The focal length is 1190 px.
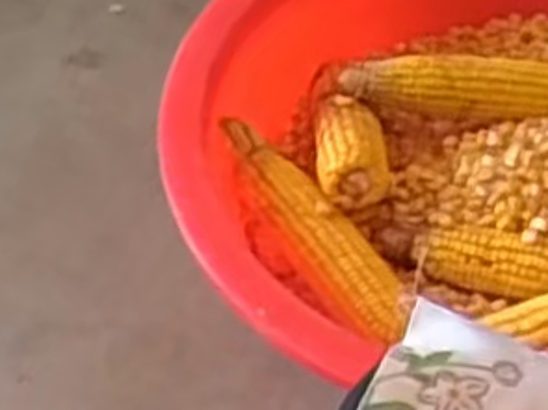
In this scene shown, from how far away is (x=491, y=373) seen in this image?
0.39 metres

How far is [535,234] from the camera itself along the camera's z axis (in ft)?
2.77

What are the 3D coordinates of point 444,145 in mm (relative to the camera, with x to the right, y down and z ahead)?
(139, -48, 955)

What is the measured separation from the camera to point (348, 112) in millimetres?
917

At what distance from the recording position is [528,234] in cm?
84.3

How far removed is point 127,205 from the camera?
39.98 inches

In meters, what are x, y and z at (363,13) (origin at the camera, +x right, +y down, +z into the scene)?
(0.080, -0.170, 1.054)

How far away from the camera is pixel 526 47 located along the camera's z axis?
3.507 feet

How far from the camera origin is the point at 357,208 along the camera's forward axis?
2.850 ft

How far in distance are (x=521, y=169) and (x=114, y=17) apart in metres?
0.47

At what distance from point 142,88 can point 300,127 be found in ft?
0.56

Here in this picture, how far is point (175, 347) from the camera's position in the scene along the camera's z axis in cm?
91.3

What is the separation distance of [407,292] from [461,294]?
47 mm

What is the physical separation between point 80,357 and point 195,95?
21.5 centimetres

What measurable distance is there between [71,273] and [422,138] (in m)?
0.30

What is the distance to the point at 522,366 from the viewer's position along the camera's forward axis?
393 millimetres

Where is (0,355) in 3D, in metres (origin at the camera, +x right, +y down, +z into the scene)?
(-0.202, 0.112, 0.912)

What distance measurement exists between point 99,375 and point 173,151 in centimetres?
18.5
